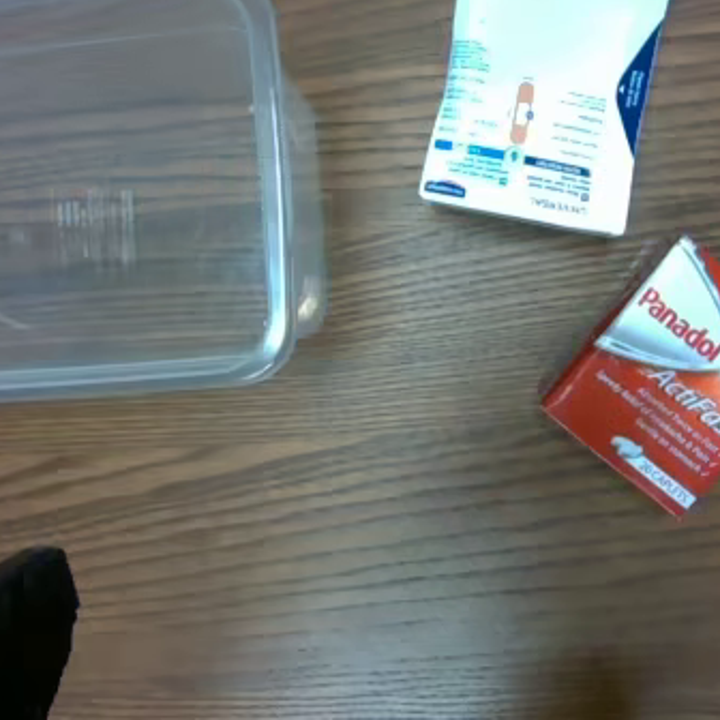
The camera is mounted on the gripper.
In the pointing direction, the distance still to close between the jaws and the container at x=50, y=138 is 266mm.
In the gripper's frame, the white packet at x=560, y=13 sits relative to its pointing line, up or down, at 72mm up.
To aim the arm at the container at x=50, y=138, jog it 167mm left and 18mm up.
